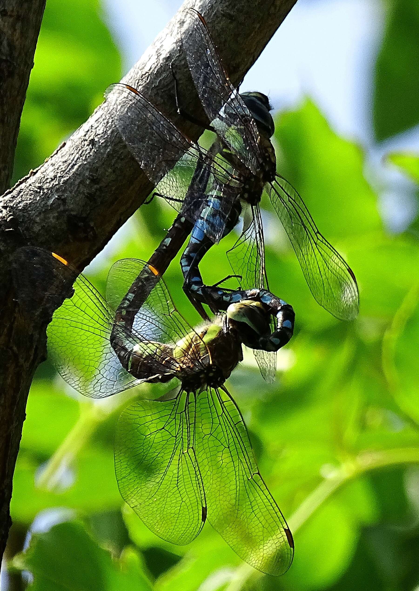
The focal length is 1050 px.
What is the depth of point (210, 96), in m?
0.183
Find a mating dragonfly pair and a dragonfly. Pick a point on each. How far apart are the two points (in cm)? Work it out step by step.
Mating dragonfly pair: pixel (161, 344), depth ≈ 20.1 cm
Dragonfly: pixel (177, 425), depth ≈ 20.7 cm
Offset across the image ≈ 1.7 cm
Depth offset = 20.7 − 20.1 = 0.6 cm
Straight-line distance = √(offset across the image² + depth offset²) = √(1.7² + 0.6²) = 1.8 cm
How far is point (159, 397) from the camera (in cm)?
20.8
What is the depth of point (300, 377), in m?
0.241
